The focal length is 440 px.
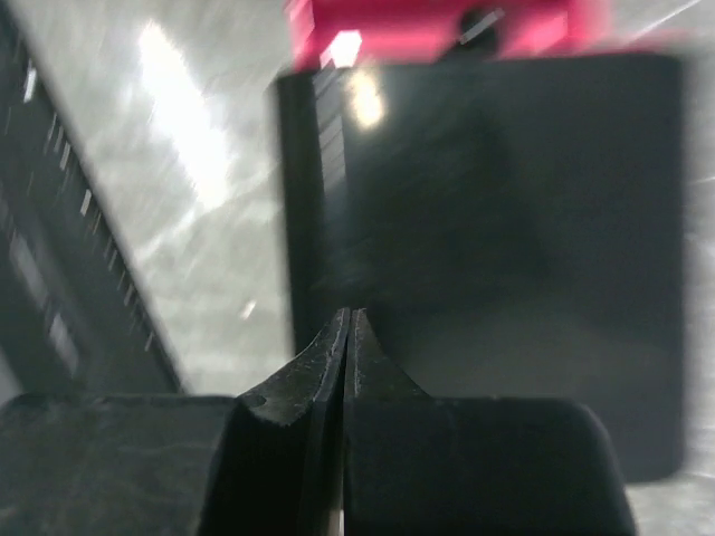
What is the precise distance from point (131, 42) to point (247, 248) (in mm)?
180

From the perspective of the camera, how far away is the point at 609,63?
0.17 meters

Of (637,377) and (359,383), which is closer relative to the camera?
(359,383)

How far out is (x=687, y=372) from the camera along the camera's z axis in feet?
0.61

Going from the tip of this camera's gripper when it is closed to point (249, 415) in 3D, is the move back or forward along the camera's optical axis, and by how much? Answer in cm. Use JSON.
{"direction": "back", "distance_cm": 11.1}

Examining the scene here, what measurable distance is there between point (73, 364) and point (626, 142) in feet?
1.34

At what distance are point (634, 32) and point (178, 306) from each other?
1.418 ft

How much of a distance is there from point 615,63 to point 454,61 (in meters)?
0.06

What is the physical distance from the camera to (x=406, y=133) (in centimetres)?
17.2

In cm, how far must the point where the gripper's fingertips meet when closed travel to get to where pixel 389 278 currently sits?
3.7

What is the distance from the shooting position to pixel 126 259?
35.2 cm

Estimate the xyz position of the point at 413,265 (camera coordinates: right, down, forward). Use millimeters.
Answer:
(20, 0, 179)

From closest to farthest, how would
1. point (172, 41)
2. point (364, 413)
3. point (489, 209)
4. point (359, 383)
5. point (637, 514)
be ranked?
point (364, 413), point (359, 383), point (489, 209), point (172, 41), point (637, 514)

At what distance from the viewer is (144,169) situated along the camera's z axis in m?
0.34

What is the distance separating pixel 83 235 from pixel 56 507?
14.93 inches

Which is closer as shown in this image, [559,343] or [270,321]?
[559,343]

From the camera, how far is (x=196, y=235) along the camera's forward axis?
1.158 feet

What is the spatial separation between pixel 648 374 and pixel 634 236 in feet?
0.20

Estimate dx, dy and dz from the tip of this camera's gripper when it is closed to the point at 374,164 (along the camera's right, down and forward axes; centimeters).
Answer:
(0.9, -5.8, 2.4)

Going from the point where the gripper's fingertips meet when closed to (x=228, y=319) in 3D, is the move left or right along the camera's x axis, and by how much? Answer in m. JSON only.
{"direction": "left", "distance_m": 0.108}

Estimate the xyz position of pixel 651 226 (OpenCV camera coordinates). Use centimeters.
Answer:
(11.7, -1.6, 17.8)

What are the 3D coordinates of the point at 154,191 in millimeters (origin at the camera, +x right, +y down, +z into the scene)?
(-168, -59, 347)

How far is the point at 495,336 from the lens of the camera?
183 mm

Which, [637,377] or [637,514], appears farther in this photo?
[637,514]

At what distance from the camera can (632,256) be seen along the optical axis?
0.18m

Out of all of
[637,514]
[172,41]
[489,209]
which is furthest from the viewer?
[637,514]

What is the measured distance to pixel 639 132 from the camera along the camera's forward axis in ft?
0.57
